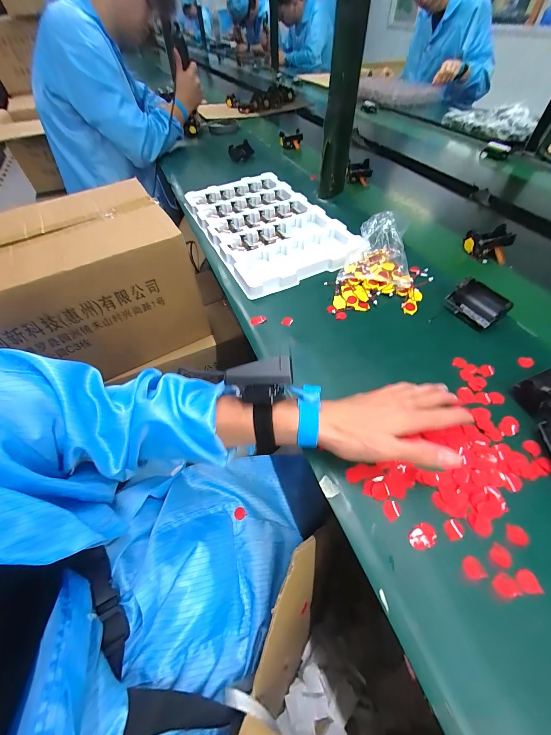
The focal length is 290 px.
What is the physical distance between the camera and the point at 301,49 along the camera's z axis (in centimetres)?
145.5

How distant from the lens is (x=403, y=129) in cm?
111.3

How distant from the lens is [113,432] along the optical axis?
28.9 centimetres

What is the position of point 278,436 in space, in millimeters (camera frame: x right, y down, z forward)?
(3, 71, 297)

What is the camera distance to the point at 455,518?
0.891 ft

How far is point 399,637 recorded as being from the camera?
224 millimetres

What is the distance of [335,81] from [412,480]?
61.1cm

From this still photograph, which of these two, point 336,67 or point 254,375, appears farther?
point 336,67

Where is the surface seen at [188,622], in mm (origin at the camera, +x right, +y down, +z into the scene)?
(-87, 255, 286)

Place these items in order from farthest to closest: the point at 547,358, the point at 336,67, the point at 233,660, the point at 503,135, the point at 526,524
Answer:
the point at 503,135
the point at 336,67
the point at 547,358
the point at 233,660
the point at 526,524

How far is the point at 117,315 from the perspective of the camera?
0.561m

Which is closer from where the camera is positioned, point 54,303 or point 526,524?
point 526,524

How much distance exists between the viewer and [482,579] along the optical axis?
0.245m

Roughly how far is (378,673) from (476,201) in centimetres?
99.5

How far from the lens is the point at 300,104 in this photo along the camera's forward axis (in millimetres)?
1183

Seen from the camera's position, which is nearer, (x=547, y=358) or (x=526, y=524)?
(x=526, y=524)

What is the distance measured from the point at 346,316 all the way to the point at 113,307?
17.08 inches

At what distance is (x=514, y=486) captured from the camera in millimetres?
285

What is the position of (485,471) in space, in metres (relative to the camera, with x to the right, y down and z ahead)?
(0.215, 0.106, 0.293)

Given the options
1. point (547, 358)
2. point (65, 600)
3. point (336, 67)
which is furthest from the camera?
point (336, 67)

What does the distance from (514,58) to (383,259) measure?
1.388m

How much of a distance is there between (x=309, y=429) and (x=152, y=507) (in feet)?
0.755

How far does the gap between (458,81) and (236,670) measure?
6.426 feet
